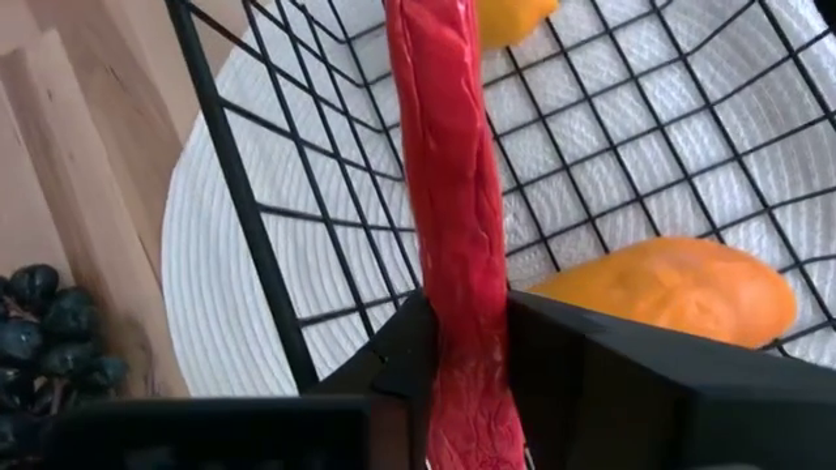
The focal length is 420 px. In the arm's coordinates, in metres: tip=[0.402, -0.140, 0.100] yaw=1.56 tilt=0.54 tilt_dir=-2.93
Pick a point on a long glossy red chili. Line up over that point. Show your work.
Long glossy red chili: at (451, 248)
Where the gripper would land: (467, 308)
Gap right in the picture ≈ -0.002 m
Gap up in the picture ≈ 0.012 m
Picture right, in the arm's axes = (cos(yaw), sin(yaw)) = (cos(1.56), sin(1.56)) = (0.011, 1.000)
Picture up, in the arm's axes = (-sin(yaw), cos(yaw)) = (-1.000, 0.011)
Move = gap right × picture right + gap up × picture up = -0.002 × (0.011, 1.000) + 0.012 × (-1.000, 0.011) = (-0.012, -0.002) m
Goal = tip + move = (0.402, -0.140) + (-0.012, -0.002) = (0.390, -0.142) m
Length of the move = √((-0.012)² + (-0.002)²) = 0.012 m
Lined up before moving (within 0.02 m)? 0.012 < 0.02, so yes
